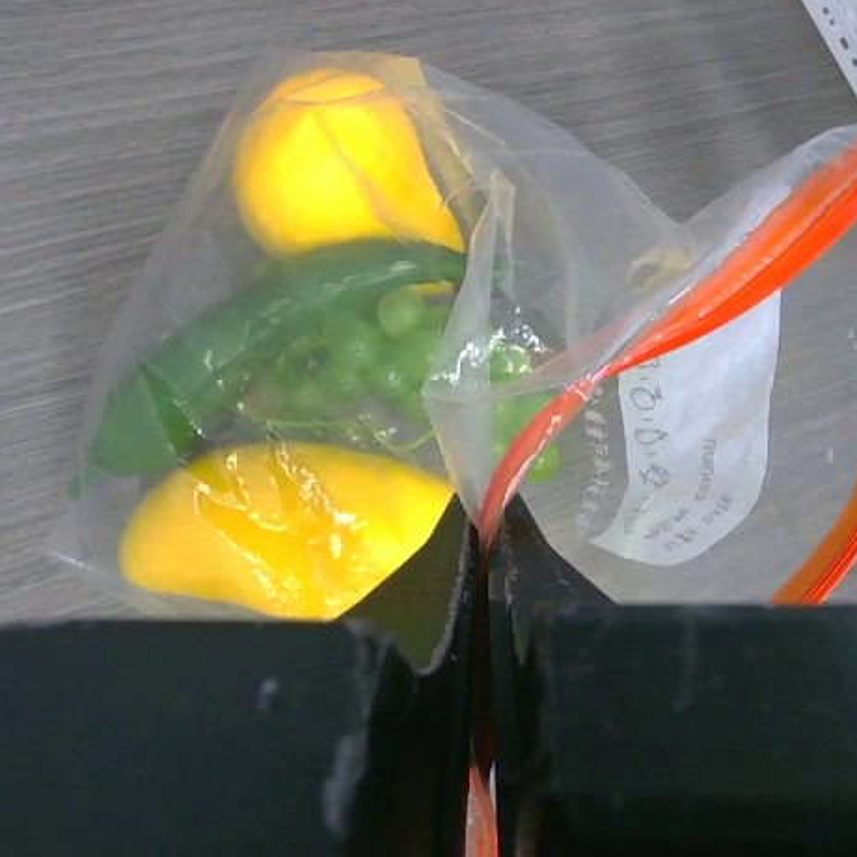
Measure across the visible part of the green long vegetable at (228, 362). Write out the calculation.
Real size ≈ 14.5 cm
Edge pixels: (88, 453), (412, 244)
Apparent size = √((412 − 88)² + (453 − 244)²) = 386 px
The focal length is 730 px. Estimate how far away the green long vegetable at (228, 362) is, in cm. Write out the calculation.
Distance = focal length × real size / apparent size = 730 × 14.5 / 386 = 27.4 cm
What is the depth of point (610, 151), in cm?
35.4
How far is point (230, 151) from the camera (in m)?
0.293
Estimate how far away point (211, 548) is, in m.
0.256
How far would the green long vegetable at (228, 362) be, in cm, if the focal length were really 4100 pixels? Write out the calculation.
Distance = focal length × real size / apparent size = 4100 × 14.5 / 386 = 154.0 cm
